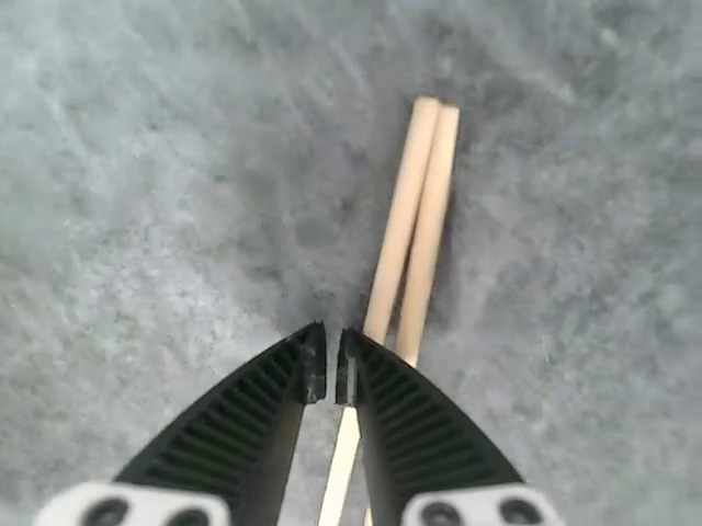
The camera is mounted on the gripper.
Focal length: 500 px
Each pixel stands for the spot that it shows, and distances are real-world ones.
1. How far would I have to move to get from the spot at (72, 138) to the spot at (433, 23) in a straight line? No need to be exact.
0.09 m.
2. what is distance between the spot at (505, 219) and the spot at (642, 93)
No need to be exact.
0.04 m.
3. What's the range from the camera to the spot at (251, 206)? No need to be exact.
0.12 m.
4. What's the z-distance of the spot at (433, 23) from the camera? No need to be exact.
0.10 m.
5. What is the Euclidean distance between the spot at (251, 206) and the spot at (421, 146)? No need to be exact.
0.04 m.
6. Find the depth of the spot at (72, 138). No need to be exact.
0.12 m.
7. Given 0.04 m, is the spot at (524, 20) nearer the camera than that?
No.
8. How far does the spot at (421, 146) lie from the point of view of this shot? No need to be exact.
0.11 m.
